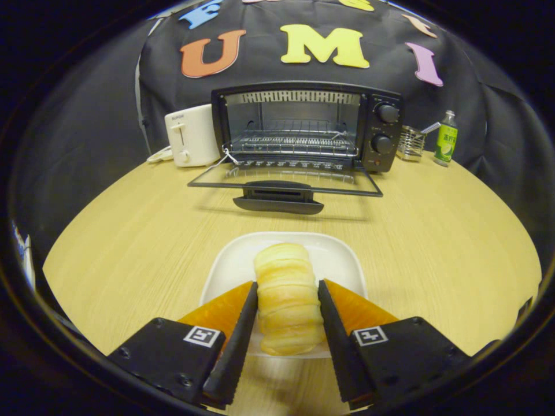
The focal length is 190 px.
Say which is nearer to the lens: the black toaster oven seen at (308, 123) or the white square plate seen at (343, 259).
The white square plate
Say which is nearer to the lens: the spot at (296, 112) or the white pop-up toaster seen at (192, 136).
The white pop-up toaster seen at (192, 136)
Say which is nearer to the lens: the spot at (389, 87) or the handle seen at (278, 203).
The handle seen at (278, 203)
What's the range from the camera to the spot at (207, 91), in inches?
23.3 inches
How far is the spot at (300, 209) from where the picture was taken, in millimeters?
218 millimeters
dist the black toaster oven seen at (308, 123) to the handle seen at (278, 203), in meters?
0.364 meters
